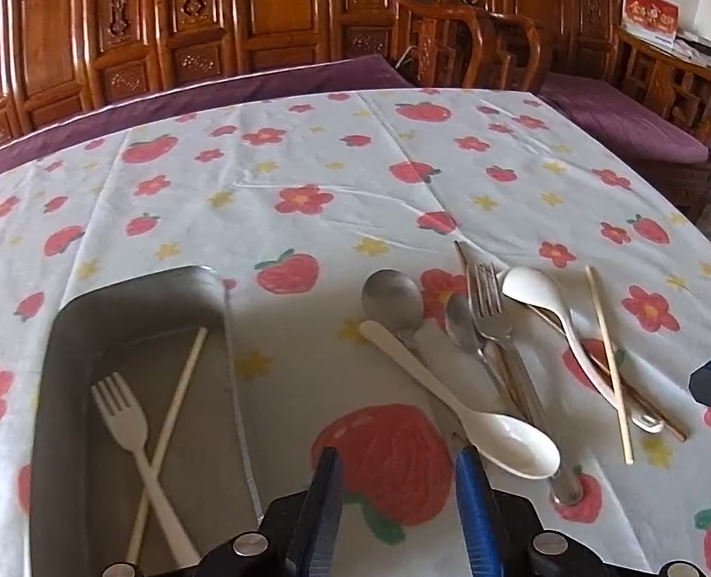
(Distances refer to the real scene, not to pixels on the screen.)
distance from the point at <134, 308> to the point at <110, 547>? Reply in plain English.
Around 15.3 cm.

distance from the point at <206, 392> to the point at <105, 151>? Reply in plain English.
Around 47.6 cm.

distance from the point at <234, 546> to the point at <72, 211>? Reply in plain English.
Around 50.0 cm.

